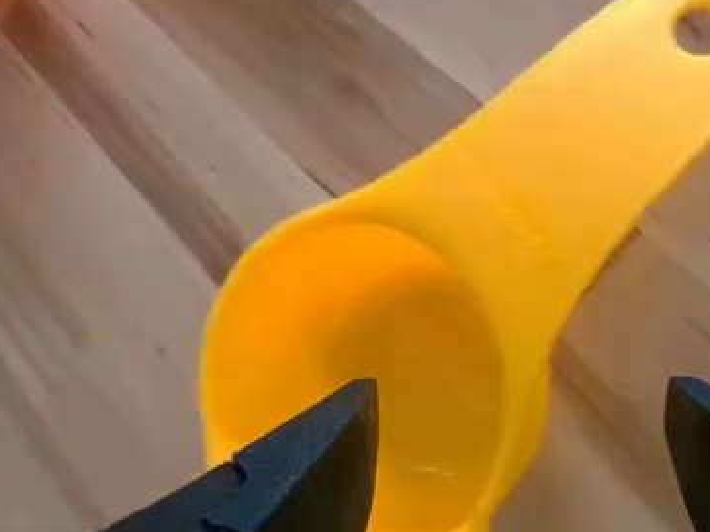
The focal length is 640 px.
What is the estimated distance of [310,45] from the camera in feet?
0.60

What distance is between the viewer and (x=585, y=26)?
0.351ft

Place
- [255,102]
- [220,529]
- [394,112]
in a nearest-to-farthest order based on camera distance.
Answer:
[220,529] < [394,112] < [255,102]

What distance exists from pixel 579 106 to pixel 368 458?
0.07 metres

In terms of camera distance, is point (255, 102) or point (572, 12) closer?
point (572, 12)

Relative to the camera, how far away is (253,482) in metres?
0.07

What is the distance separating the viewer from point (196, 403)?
199mm

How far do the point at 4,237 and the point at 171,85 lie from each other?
94 millimetres

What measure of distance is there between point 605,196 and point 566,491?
7.2 cm

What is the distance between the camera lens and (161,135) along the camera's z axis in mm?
213

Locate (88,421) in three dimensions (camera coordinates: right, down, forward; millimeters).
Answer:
(-86, 52, 226)

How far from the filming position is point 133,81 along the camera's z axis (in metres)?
0.22

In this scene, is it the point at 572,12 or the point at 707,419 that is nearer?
the point at 707,419

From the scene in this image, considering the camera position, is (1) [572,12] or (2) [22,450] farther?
(2) [22,450]

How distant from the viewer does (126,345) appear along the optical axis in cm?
21.7

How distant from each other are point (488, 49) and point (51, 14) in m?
0.17

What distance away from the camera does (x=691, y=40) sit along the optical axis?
10.4 cm

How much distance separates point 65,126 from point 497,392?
18.1 cm

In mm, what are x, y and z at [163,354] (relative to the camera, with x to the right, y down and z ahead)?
(-58, 28, 208)

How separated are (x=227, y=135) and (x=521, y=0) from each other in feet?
0.31

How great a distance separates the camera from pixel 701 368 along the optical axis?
0.395ft

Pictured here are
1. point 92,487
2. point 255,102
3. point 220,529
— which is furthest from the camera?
point 92,487

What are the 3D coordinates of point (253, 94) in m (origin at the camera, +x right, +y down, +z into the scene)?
(-0.028, -0.049, 0.193)
